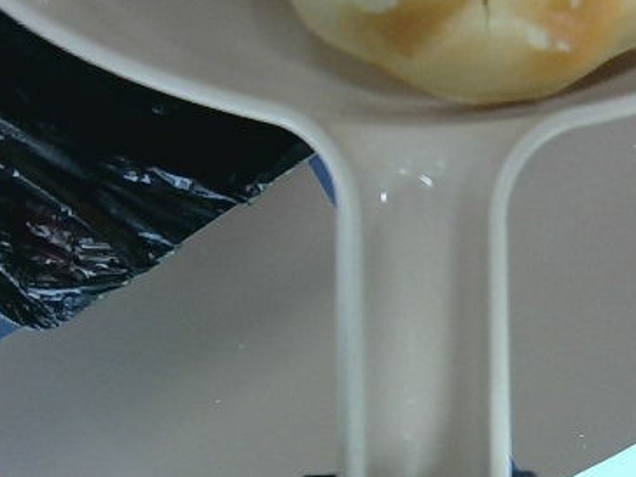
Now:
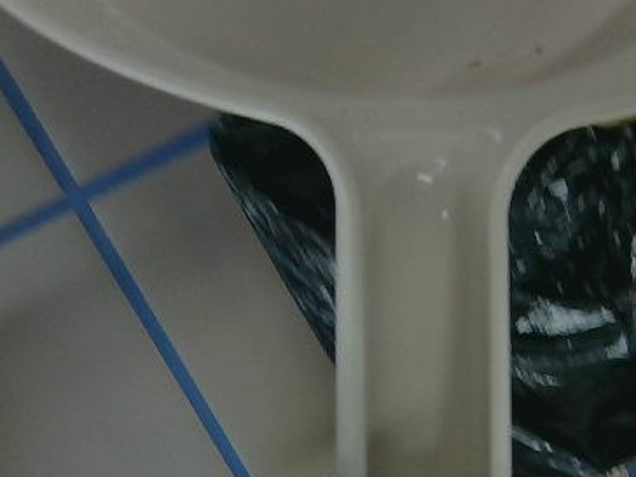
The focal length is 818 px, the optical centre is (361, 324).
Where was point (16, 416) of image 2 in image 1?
out of view
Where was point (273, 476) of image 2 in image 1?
out of view
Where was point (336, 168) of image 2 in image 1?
moved
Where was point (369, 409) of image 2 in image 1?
moved
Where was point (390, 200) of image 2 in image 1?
moved
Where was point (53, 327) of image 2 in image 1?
out of view
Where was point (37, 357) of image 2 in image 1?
out of view
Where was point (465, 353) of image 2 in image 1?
moved
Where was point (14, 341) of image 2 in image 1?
out of view
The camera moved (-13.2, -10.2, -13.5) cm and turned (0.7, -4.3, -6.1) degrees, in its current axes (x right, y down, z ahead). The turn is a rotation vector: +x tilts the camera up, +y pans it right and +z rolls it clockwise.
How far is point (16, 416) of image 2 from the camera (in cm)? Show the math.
In image 1: out of view, so can't triangulate
Depth ≈ 51.9 cm
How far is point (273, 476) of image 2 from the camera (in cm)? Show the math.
In image 1: out of view, so can't triangulate
Depth ≈ 53.9 cm
